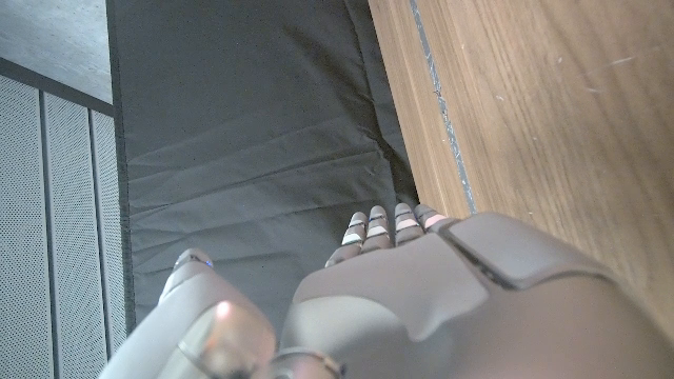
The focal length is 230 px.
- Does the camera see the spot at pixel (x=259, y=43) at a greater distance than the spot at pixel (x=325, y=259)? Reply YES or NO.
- YES.
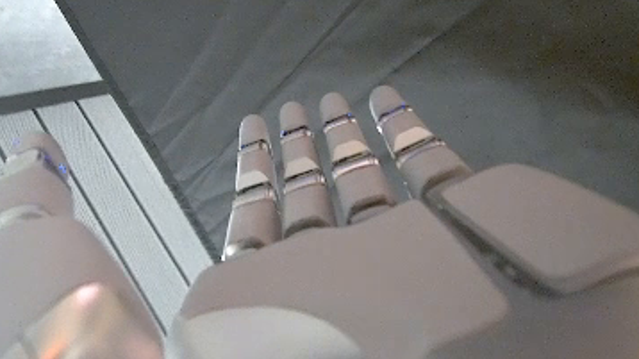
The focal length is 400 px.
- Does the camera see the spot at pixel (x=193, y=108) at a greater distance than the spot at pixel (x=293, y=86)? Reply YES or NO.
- YES.
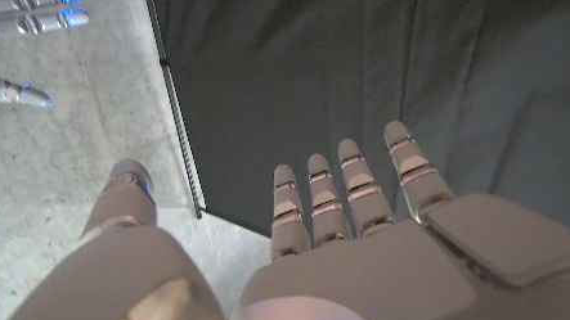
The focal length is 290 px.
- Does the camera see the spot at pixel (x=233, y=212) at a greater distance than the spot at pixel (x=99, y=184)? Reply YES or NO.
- YES.
